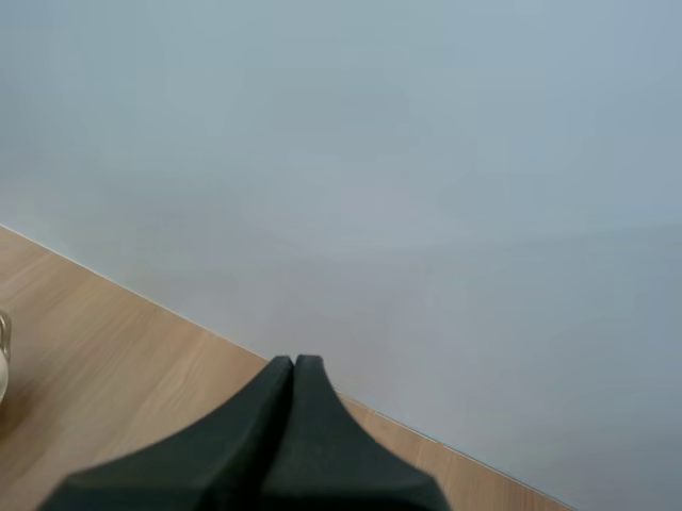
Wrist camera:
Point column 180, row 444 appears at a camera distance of 6 centimetres.
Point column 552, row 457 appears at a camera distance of 50 centimetres.
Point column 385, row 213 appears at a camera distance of 36 centimetres.
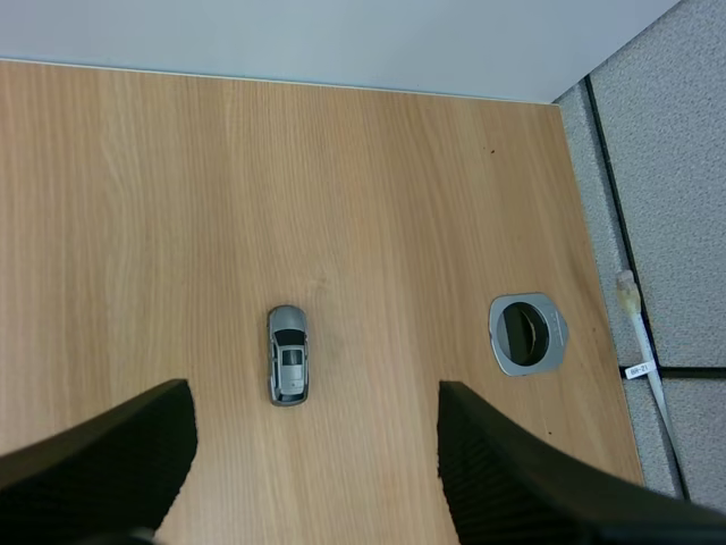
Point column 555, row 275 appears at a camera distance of 41 centimetres.
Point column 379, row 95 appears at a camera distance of 38 centimetres.
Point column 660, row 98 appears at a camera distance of 35 centimetres.
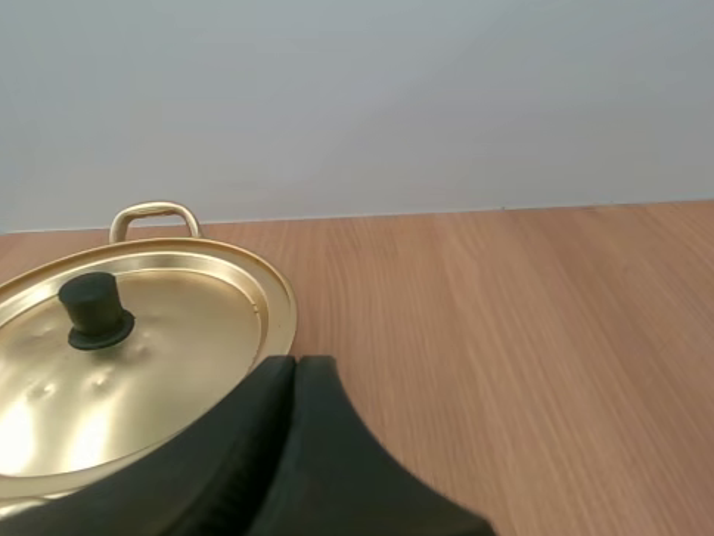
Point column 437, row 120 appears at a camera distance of 45 centimetres.
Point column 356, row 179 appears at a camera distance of 48 centimetres.
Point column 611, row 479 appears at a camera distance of 27 centimetres.
